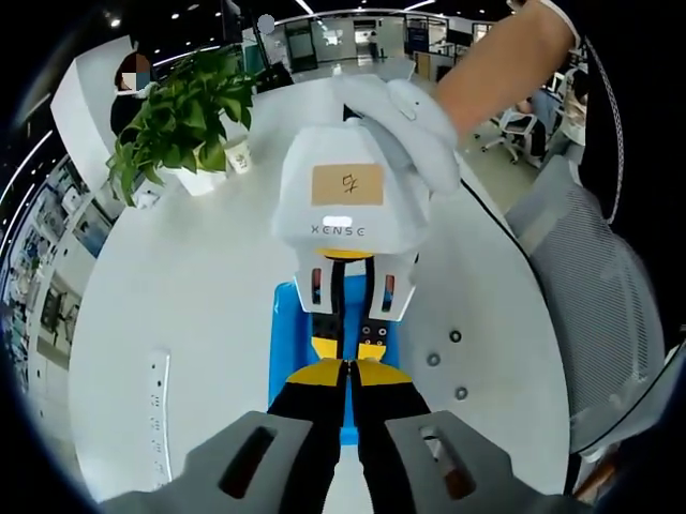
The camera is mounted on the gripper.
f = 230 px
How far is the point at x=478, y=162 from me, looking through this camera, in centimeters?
approximately 166.2 cm

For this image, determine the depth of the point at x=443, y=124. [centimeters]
approximately 6.6 cm

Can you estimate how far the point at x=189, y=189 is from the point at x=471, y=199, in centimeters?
approximately 64.2 cm

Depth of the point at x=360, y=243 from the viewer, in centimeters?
approximately 8.0 cm

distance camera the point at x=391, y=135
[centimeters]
approximately 7.7 cm

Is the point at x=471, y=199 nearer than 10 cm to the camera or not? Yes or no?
no

